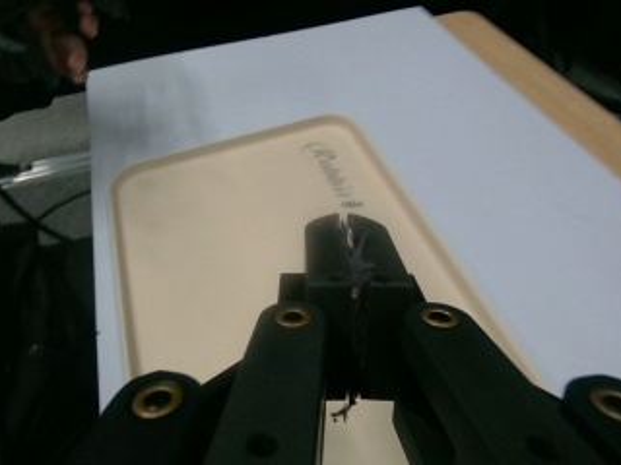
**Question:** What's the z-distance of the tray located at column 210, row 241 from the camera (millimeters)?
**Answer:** Around 375mm.

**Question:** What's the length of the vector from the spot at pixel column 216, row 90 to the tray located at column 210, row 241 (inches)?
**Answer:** I'd say 9in.

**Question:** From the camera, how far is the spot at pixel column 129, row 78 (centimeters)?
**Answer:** Depth: 54cm.

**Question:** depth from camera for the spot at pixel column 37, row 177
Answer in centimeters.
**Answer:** Maybe 133cm.

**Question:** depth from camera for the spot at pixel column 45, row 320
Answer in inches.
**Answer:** Around 14in.

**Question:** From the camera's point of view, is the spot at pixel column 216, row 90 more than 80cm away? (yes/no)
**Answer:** No

